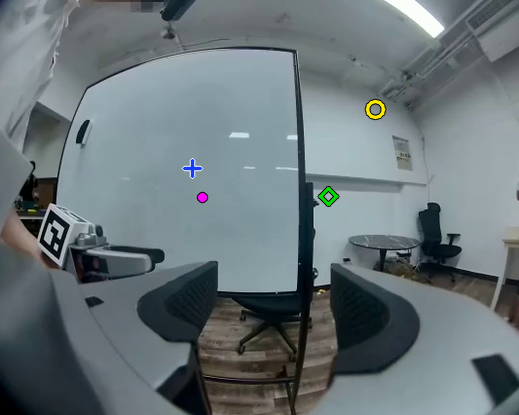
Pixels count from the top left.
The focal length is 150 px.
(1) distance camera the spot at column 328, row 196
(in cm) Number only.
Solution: 176.2
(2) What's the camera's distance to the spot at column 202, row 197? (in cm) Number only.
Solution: 38.4
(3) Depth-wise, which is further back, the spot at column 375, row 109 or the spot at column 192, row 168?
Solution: spot at column 375, row 109
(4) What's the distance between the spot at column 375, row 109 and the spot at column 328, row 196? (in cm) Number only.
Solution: 182.9
